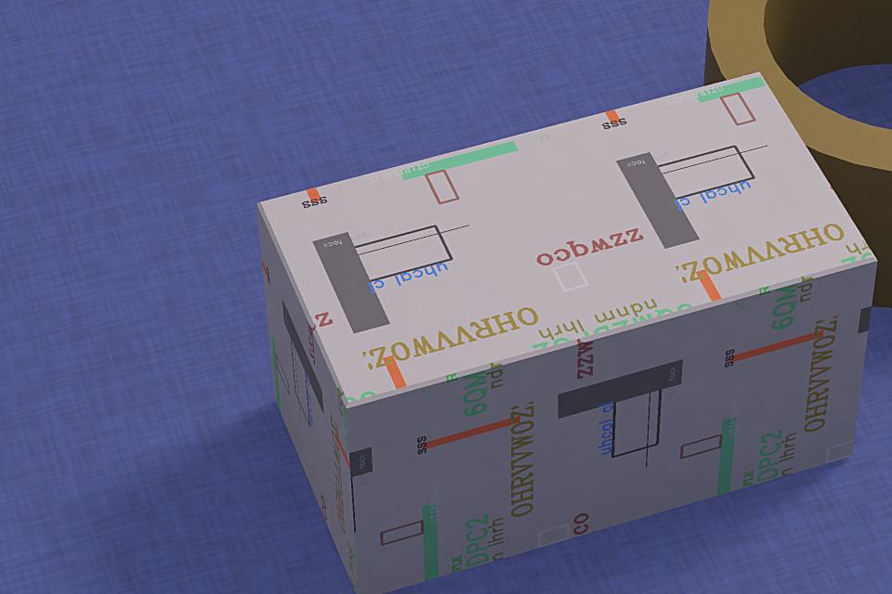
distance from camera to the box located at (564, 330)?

65 centimetres.

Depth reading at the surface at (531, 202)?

67 centimetres.

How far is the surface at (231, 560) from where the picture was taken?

69 centimetres.

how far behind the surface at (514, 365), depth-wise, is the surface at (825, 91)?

15 centimetres.

